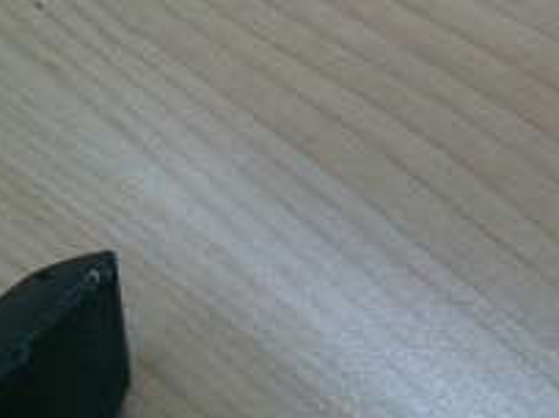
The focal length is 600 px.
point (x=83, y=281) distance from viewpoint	79 mm
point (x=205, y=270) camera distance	110 mm
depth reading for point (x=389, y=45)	132 mm
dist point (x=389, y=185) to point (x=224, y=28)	55 mm
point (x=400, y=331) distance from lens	100 mm
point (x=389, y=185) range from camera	114 mm
